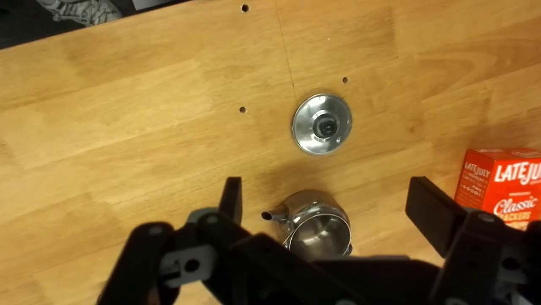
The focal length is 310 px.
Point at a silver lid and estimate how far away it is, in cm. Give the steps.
Position in the image: (322, 120)
Opposite edges: (296, 142), (347, 104)
Span in pixels = sqrt((347 - 296)^2 + (142 - 104)^2) = 64 px
True span ≈ 9.5 cm
Distance from the camera = focal length * true span / span in pixels = 310 * 9.5 / 64 = 46.0 cm
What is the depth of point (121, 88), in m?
0.409
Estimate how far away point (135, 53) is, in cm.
39.9
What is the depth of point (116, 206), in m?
0.460
